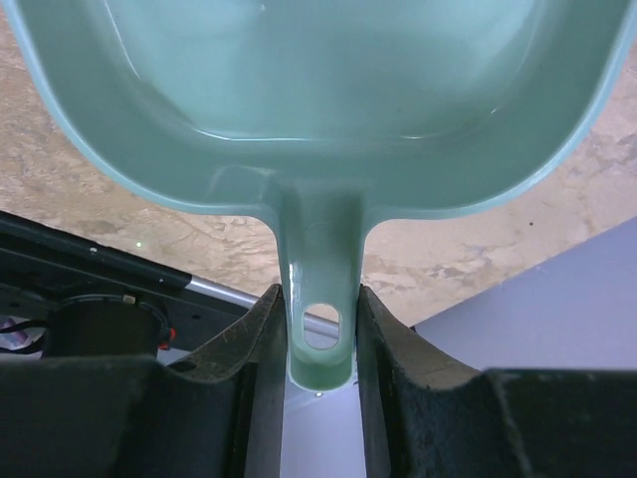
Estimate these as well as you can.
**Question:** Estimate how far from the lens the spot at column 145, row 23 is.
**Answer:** About 11.2 cm.

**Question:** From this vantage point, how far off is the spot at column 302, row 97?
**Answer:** About 12.4 cm.

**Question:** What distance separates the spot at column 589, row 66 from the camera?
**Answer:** About 9.3 cm.

